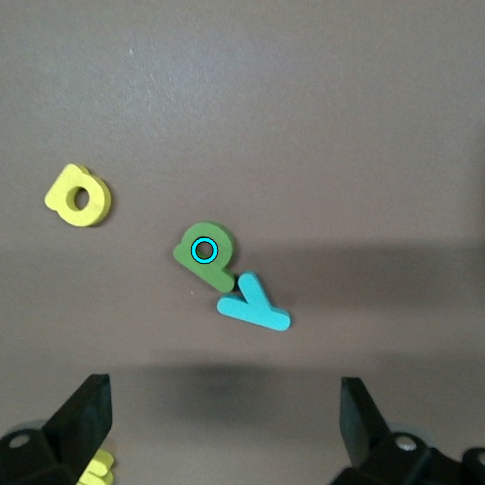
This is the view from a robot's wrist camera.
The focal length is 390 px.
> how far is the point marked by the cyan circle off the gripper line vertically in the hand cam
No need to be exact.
Up by 54 millimeters
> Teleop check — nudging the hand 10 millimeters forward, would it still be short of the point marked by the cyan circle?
Yep
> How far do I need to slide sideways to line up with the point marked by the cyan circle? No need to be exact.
Left by 13 millimeters
